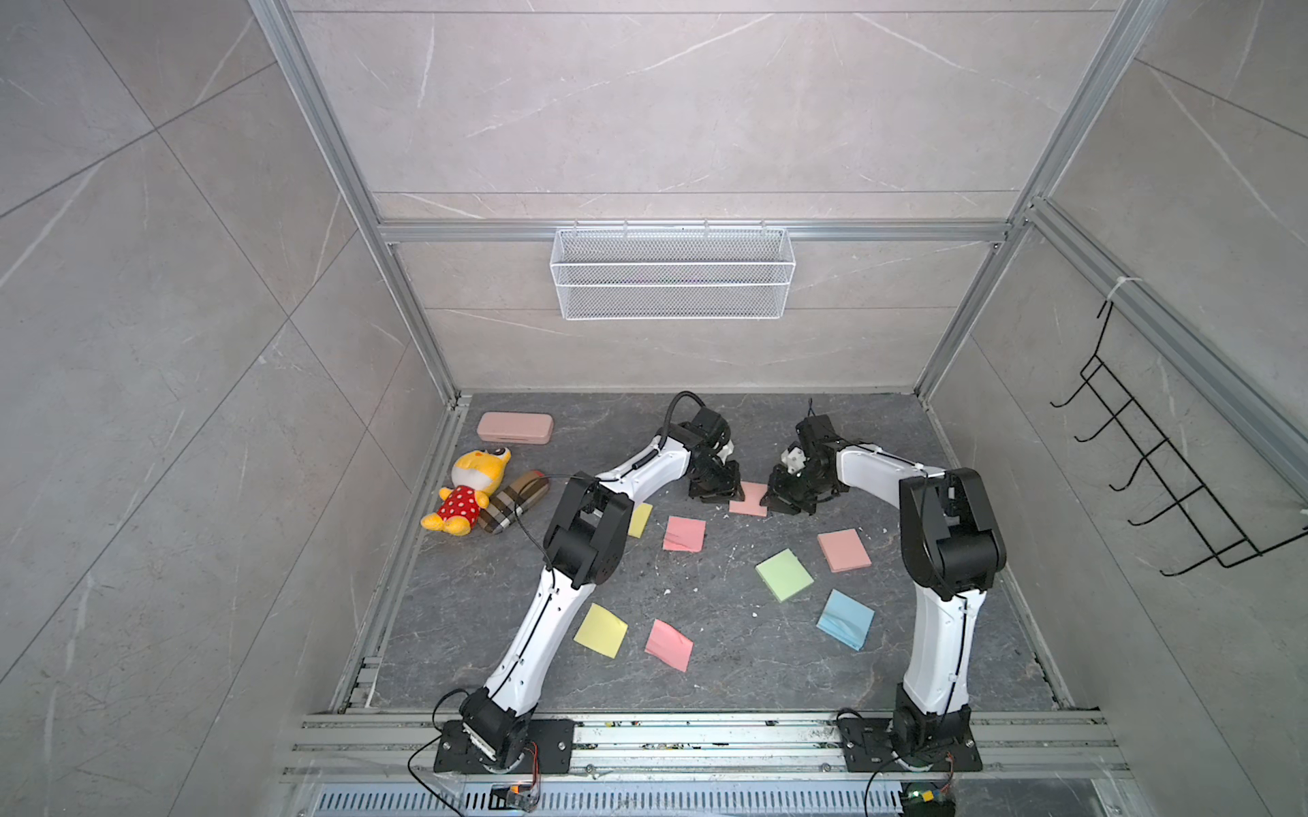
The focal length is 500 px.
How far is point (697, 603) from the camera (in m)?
0.899
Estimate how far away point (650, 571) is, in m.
0.936
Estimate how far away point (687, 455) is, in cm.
78.3
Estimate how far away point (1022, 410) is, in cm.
96.6
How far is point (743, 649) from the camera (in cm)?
84.7
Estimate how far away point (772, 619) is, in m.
0.879
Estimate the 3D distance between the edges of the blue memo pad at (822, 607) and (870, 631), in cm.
8.6
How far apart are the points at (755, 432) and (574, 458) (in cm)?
42.1
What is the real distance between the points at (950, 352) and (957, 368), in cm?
5.9
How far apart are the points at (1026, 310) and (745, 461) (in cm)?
60.9
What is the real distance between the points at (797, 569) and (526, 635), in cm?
51.3
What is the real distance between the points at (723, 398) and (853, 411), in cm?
31.4
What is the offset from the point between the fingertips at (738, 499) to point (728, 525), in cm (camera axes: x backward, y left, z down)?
1.9, 2.2, 5.0
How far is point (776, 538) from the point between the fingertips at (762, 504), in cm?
7.8
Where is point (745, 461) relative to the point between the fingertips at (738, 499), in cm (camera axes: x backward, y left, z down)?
-7.2, -2.7, -7.3
